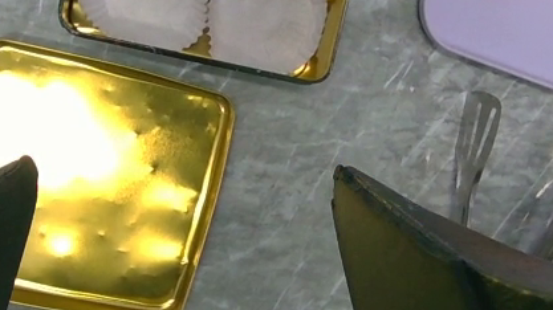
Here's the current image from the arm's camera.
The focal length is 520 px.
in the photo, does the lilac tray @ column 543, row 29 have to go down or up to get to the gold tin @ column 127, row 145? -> down
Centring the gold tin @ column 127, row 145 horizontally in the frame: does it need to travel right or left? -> right
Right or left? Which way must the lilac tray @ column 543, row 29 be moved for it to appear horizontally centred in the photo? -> left
